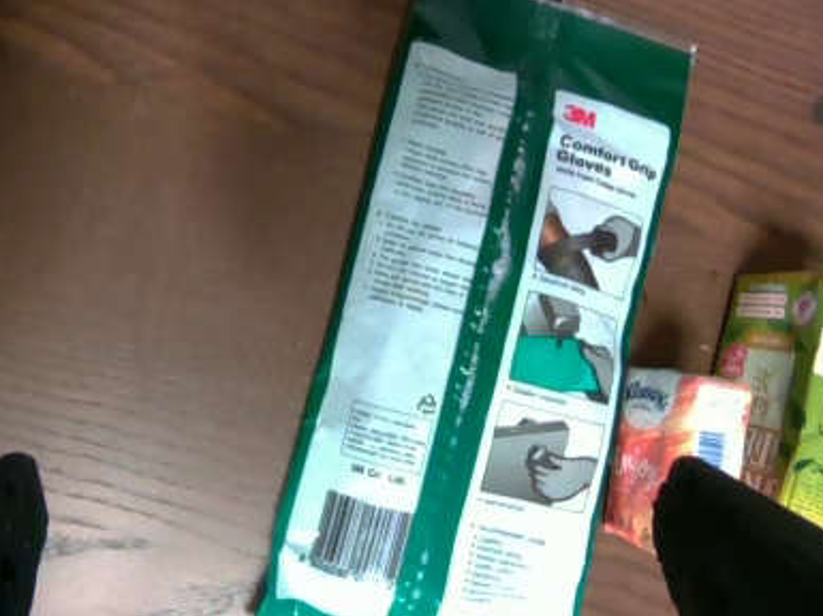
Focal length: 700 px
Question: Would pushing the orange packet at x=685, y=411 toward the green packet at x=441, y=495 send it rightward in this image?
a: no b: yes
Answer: a

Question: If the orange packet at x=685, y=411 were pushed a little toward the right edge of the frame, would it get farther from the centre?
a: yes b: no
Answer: a

